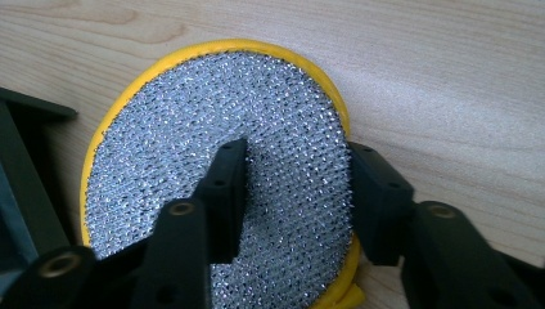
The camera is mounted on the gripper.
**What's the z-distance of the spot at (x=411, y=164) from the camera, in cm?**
The spot at (x=411, y=164) sits about 10.9 cm away.

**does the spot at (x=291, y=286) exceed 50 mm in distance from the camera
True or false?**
True

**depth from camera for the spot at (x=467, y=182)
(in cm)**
Depth: 10.4 cm.

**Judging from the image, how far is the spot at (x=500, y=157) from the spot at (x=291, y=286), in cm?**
They're about 8.9 cm apart.

